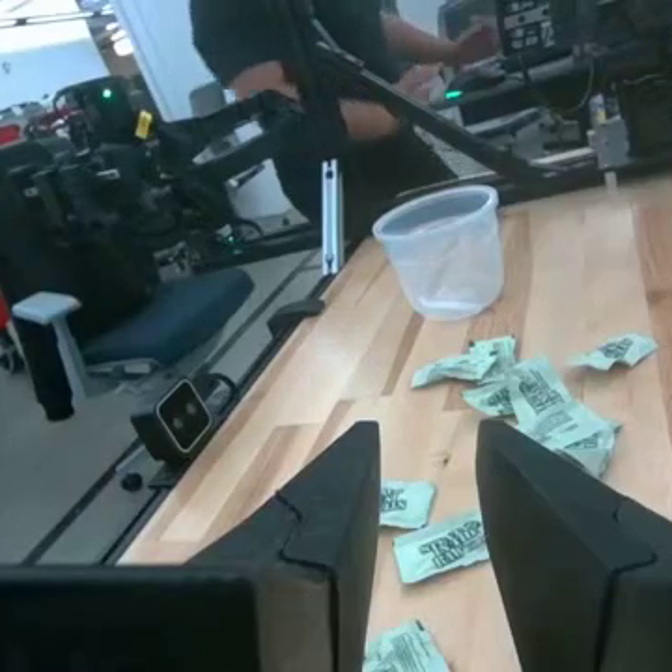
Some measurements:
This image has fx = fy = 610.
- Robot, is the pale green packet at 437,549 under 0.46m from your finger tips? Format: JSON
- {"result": true}
